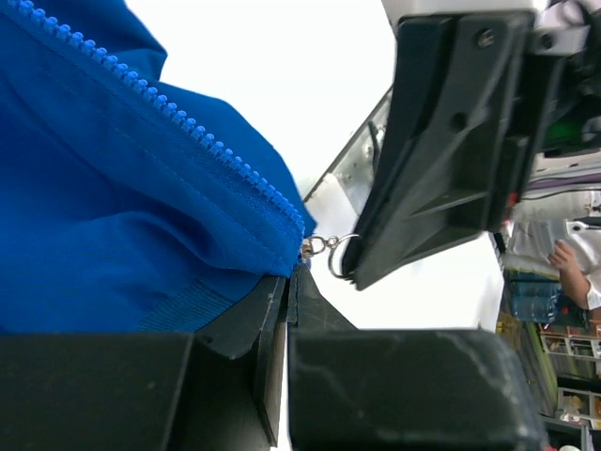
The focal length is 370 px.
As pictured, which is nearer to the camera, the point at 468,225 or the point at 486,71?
the point at 486,71

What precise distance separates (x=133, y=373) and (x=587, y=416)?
22.201 ft

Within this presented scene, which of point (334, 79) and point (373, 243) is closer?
point (373, 243)

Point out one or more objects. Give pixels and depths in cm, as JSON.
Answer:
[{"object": "teeth", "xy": [189, 123], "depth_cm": 11.3}]

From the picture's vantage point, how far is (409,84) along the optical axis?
0.566ft

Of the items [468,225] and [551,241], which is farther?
[551,241]

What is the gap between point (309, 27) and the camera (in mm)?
417

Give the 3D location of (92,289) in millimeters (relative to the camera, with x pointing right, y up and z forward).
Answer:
(-83, -23, 143)

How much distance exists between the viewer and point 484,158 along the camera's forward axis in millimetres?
175

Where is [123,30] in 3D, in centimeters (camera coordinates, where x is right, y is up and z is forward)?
(-10.2, 11.3, 20.5)

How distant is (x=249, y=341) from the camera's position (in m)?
0.07

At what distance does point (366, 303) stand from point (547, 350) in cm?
643.5

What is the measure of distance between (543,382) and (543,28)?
671.5 centimetres

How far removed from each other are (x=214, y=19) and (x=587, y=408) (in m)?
6.69

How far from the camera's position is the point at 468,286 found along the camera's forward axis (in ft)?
2.46

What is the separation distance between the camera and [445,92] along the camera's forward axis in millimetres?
161

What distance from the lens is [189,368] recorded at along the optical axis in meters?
0.04

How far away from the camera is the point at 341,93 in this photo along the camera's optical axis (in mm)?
459
